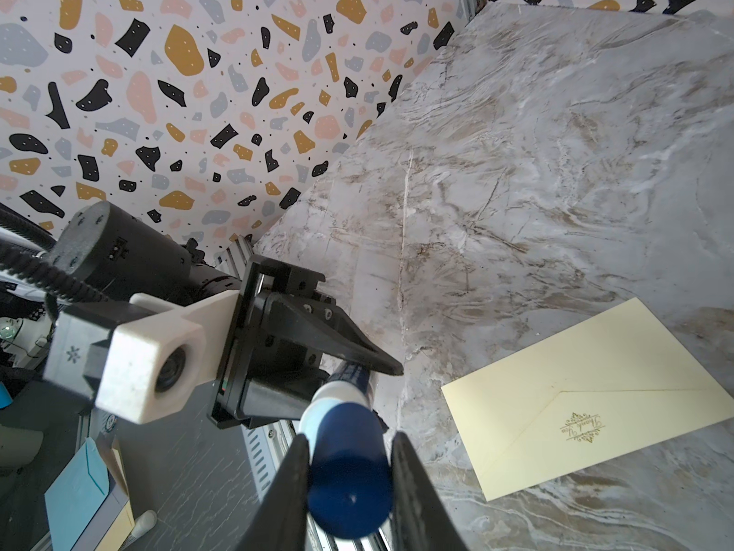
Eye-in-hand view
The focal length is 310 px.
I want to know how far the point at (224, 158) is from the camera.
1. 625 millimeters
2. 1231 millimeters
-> 1.
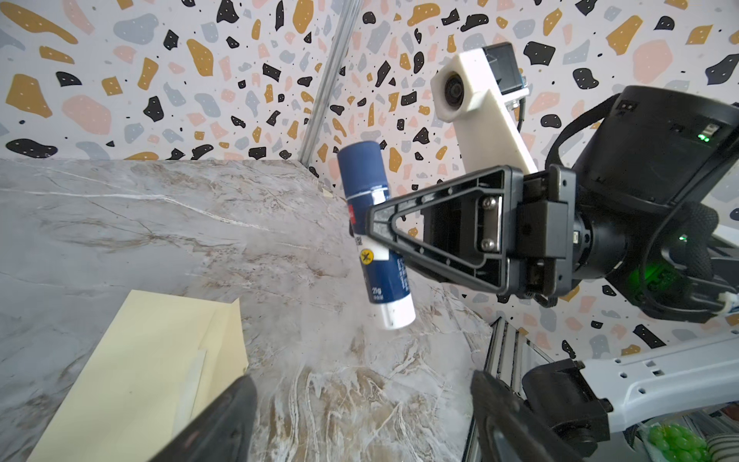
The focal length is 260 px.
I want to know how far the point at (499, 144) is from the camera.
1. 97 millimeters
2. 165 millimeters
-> 2.
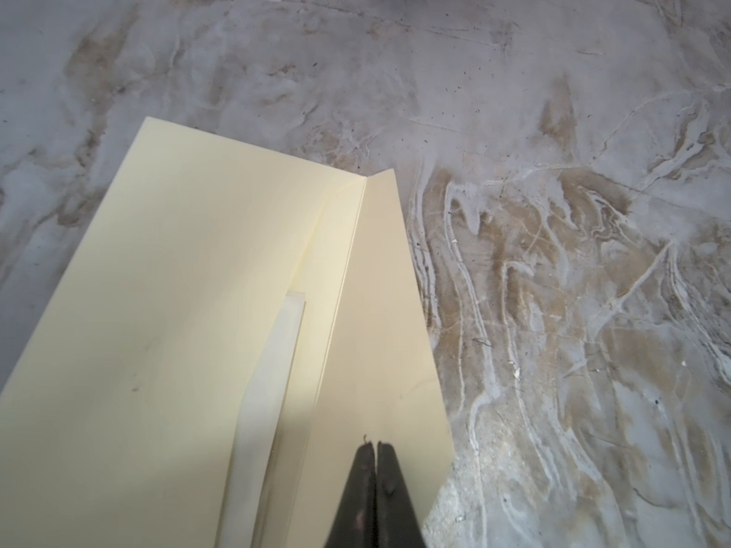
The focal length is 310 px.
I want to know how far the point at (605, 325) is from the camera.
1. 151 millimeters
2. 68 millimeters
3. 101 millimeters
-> 1.
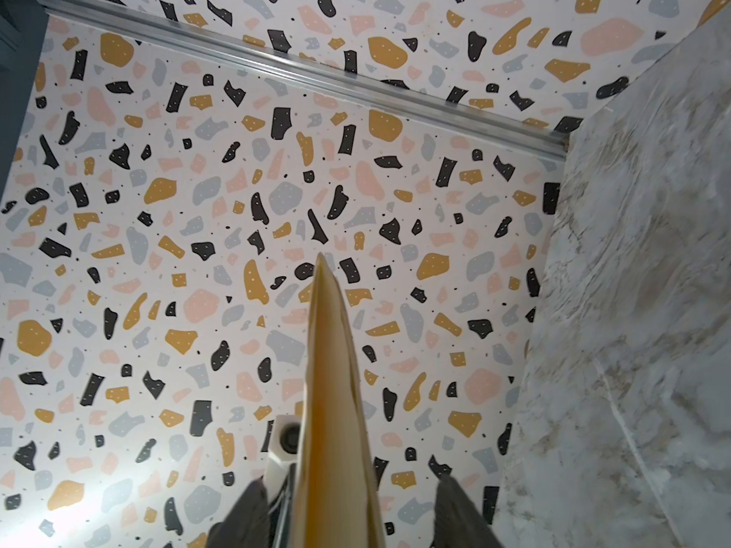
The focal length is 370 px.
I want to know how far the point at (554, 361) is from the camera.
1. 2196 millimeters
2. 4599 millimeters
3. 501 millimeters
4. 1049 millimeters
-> 3.
